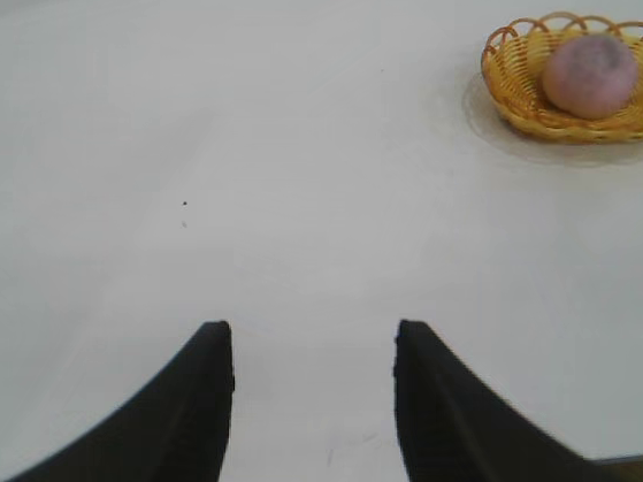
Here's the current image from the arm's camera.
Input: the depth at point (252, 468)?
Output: Around 31.3 cm.
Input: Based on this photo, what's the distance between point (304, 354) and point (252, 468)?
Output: About 6.8 cm, straight-line.
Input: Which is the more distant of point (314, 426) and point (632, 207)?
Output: Point (632, 207).
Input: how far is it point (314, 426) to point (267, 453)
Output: 2.9 cm or so.
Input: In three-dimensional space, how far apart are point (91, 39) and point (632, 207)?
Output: It comes to 44.7 cm.
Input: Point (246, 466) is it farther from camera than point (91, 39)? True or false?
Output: False
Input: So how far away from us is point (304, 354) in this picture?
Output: The depth is 34.9 cm.
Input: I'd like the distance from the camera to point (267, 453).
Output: 31.8 cm, roughly.
